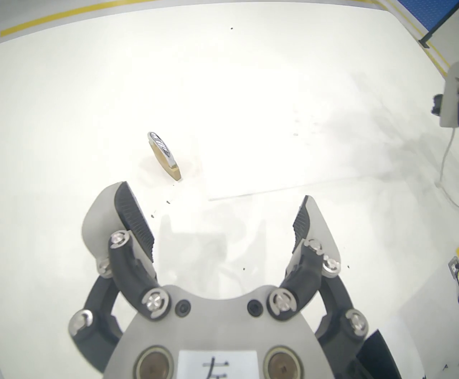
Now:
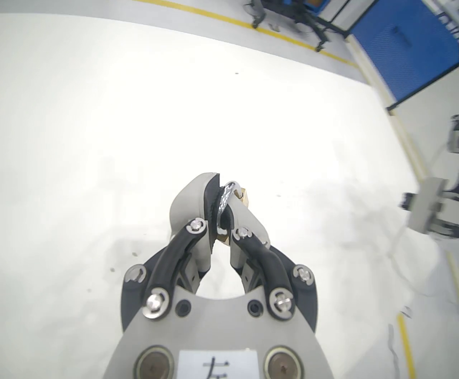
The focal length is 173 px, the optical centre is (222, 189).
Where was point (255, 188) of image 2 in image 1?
[269, 132]
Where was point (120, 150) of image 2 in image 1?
[139, 121]
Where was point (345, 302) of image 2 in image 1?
[390, 235]
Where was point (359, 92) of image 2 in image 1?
[373, 18]
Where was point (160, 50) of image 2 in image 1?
[155, 29]
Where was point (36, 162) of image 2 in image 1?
[77, 144]
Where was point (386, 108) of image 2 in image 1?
[418, 41]
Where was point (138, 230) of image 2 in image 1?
[167, 184]
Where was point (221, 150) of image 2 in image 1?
[228, 103]
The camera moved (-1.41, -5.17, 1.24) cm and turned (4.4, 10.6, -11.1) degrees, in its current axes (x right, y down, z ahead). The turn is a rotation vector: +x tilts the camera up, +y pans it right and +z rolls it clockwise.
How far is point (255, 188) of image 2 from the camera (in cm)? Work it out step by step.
In image 1: (269, 132)
Lens distortion: small
Without the rotation = (269, 132) rotated by (-4.4, -10.6, 11.1) degrees = (244, 155)
Disparity in y = 155 - 188 = -33 px
Pixels from centre = 155 - 189 = -34 px
Depth = (focal length * move down - pixels from centre * move ahead) / disparity = (173 * (-5.17) - (-34) * 1.24) / (-33) = (-894.41 - (-42.16)) / (-33) = -852.25 / (-33) = 25.8 cm
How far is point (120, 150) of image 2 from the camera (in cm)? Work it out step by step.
In image 1: (139, 121)
Lens distortion: small
Without the rotation = (139, 121) rotated by (-4.4, -10.6, 11.1) degrees = (114, 111)
Disparity in y = 111 - 150 = -39 px
Pixels from centre = 111 - 189 = -78 px
Depth = (focal length * move down - pixels from centre * move ahead) / disparity = (173 * (-5.17) - (-78) * 1.24) / (-39) = (-894.41 - (-96.72)) / (-39) = -797.69 / (-39) = 20.5 cm
